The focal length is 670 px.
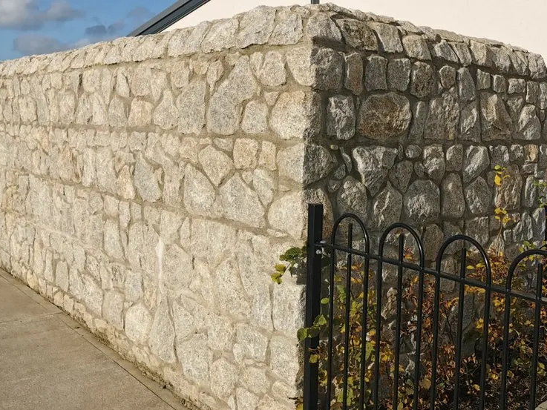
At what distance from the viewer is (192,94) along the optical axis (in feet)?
12.4

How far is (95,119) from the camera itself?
4.97 metres

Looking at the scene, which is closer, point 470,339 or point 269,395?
point 269,395

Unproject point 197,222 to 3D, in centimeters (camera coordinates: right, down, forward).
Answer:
(-42, 10, 381)

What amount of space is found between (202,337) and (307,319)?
93cm

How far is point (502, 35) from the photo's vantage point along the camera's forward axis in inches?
253

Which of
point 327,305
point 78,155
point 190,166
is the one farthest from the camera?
point 78,155

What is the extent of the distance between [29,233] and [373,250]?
3.95m

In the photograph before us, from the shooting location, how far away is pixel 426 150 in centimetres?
364

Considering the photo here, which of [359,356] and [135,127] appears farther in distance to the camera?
[135,127]

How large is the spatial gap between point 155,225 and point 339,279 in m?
1.45

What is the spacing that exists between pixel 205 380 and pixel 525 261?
2.34m

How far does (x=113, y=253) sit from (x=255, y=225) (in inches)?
69.7

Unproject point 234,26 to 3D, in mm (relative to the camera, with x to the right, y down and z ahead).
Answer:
(-194, -912, 3451)

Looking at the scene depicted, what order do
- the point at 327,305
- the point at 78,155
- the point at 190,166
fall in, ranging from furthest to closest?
the point at 78,155, the point at 190,166, the point at 327,305

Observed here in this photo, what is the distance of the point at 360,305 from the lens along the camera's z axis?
3.24 m

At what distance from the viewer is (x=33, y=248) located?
20.4 feet

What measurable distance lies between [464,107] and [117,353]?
2886 millimetres

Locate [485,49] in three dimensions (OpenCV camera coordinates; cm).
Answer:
(129, -95, 398)

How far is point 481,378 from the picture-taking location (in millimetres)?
2532

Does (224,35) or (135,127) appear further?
(135,127)

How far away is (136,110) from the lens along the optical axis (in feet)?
14.4

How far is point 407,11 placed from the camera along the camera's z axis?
24.8ft
